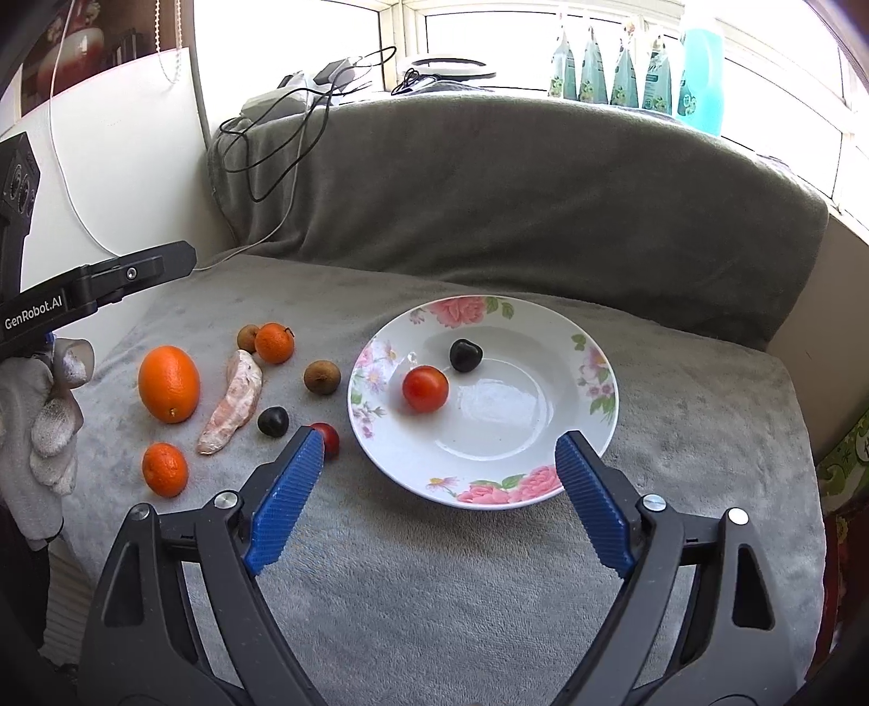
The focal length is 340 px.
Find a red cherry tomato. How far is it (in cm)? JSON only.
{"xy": [425, 389], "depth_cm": 21.1}
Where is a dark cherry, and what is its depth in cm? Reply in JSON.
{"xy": [465, 356], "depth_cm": 24.9}
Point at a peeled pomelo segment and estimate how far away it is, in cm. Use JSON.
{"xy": [234, 402], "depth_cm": 22.3}
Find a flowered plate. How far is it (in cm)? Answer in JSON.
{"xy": [597, 380], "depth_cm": 21.1}
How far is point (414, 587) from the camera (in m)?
0.14
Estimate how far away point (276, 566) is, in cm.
14.7
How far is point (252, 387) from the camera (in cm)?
24.4
